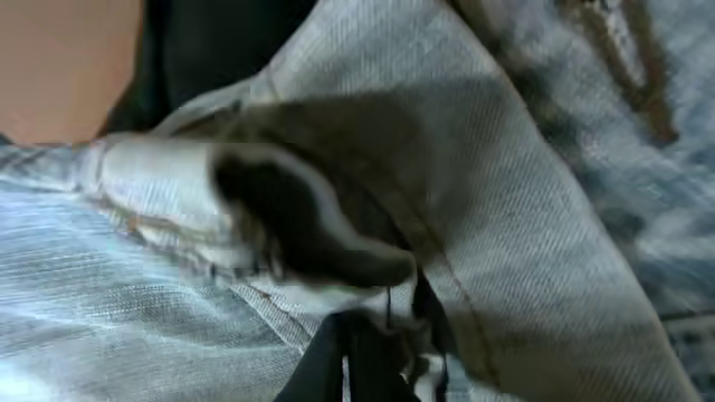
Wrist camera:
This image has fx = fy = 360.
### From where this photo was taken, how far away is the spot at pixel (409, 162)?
Roughly 4 in.

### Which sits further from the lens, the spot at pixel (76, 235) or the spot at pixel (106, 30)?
The spot at pixel (106, 30) is further away.

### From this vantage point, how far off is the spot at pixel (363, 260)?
That's 3 in.

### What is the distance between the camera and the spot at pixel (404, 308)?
Approximately 3 in.

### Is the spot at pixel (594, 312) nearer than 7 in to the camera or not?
Yep.

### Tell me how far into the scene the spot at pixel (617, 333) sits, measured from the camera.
The camera is 3 in from the spot at pixel (617, 333).

